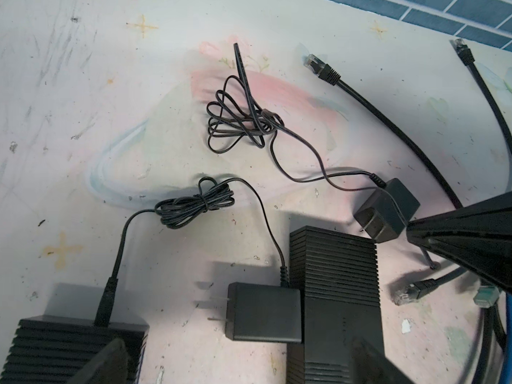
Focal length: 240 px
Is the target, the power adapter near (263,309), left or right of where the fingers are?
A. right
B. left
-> A
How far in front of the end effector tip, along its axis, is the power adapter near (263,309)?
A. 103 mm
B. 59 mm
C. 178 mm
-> B
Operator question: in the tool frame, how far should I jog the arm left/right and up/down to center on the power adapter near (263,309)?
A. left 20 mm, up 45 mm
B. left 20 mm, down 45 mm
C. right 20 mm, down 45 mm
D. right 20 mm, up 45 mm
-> C
